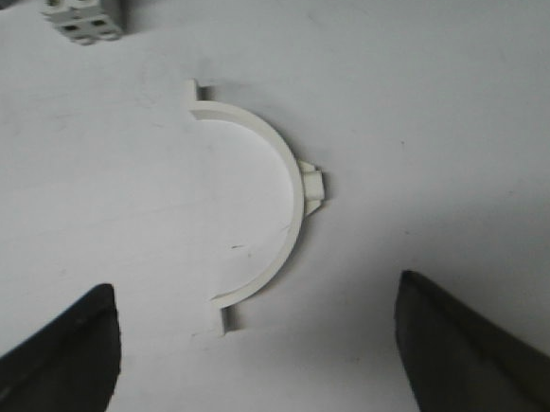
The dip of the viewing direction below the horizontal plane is 83°.
